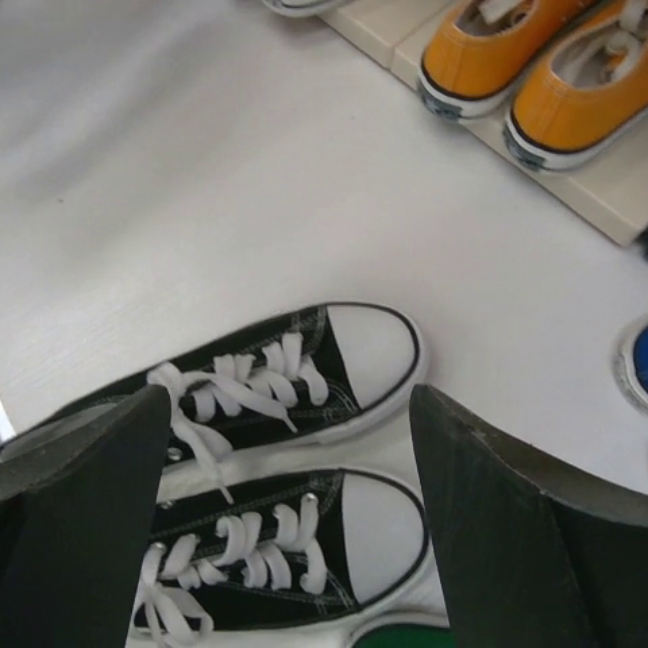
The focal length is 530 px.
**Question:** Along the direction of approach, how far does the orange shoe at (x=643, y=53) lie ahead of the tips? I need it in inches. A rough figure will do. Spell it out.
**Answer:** Ten inches

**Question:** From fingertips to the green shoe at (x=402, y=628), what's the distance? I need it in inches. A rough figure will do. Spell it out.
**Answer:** Eight inches

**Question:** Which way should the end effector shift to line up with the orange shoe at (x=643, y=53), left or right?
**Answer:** Right

